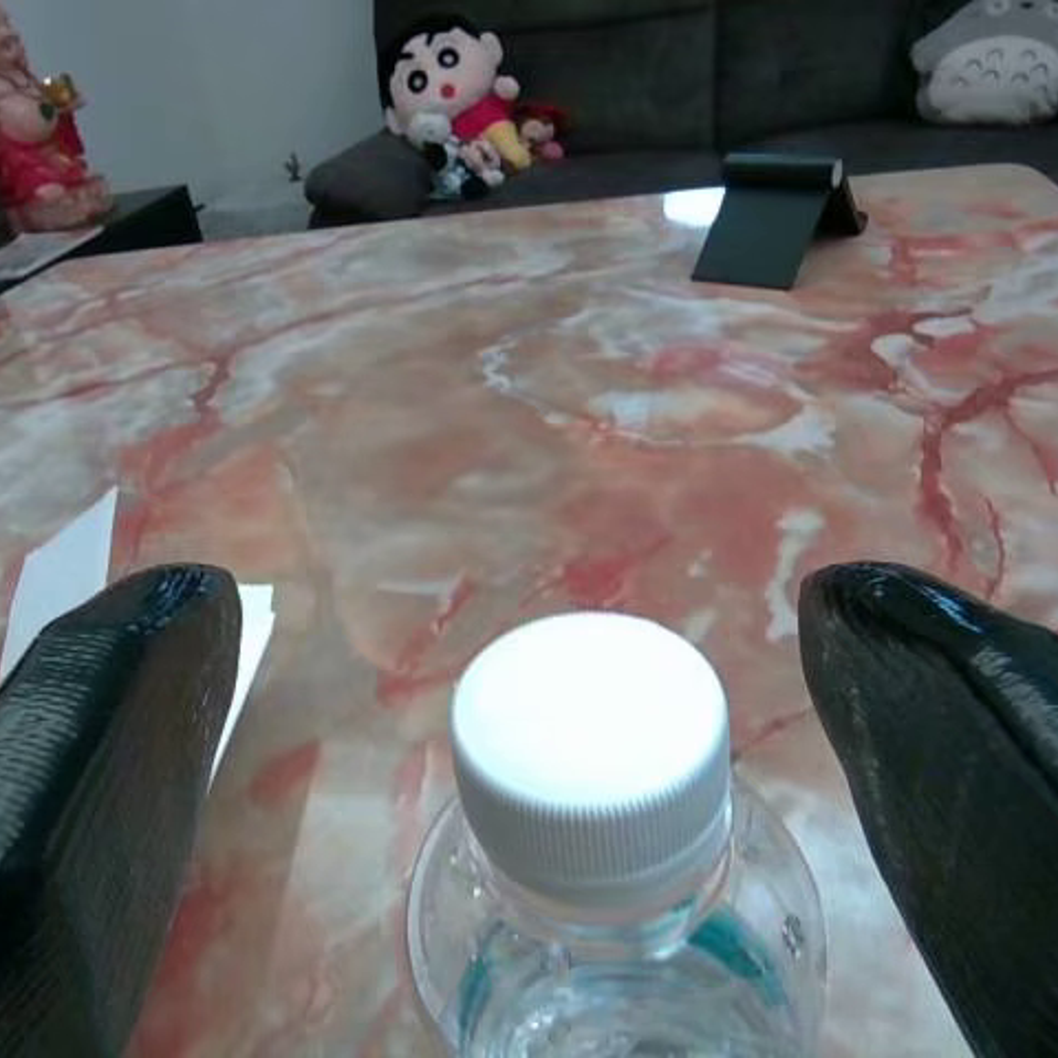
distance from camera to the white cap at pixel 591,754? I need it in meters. Roughly 0.086 meters from the viewpoint.
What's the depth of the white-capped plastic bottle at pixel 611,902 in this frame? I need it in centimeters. It's 9.1 centimeters away.
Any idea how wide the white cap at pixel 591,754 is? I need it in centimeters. That'd be about 2.6 centimeters.
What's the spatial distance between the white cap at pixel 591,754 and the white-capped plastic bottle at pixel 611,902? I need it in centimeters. Straight line: 1.7 centimeters.
